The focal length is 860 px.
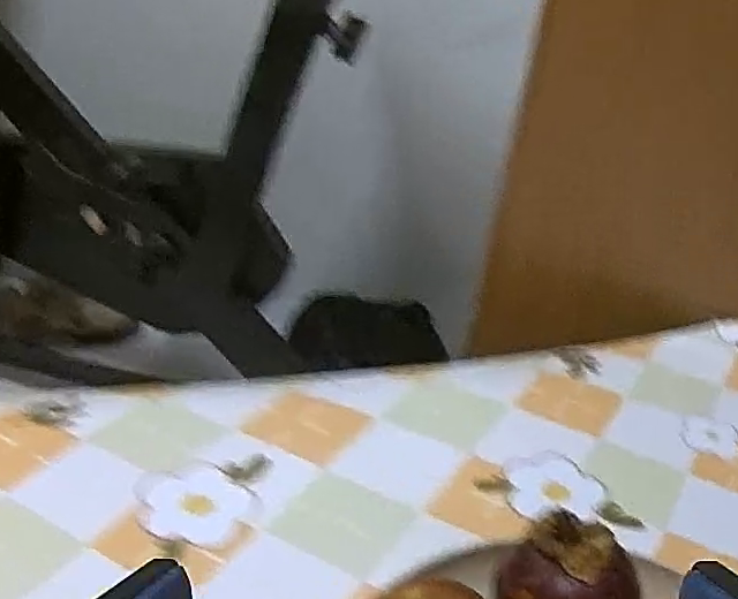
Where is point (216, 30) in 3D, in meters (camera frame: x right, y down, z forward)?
(-0.218, -0.381, 1.166)

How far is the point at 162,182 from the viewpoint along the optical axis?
3.312ft

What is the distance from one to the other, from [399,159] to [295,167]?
0.151 metres

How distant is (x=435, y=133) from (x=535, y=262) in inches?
24.26

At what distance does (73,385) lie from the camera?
120.3 centimetres

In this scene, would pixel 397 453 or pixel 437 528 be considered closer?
pixel 437 528

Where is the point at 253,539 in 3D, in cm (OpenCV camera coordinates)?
(-5.2, 10.5, 36.9)

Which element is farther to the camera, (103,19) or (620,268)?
(103,19)

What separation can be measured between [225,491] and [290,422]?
6.4 centimetres

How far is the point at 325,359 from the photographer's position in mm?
1204

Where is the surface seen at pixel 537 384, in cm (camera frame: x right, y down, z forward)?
(9.9, 5.0, 50.1)

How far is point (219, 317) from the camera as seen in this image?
41.71 inches

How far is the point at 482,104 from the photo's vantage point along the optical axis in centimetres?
116.8

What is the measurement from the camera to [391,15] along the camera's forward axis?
1120mm

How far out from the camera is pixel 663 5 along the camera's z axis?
508 mm

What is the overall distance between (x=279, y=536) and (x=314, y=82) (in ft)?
2.967

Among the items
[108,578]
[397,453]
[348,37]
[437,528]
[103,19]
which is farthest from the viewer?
[103,19]

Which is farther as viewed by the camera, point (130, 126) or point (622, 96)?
point (130, 126)

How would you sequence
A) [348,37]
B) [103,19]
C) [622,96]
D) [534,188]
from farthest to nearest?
[103,19]
[348,37]
[534,188]
[622,96]

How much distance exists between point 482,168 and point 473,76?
0.137 meters

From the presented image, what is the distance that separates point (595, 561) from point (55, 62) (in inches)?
46.31

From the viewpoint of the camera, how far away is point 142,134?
4.104 ft

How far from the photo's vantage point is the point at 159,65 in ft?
3.943
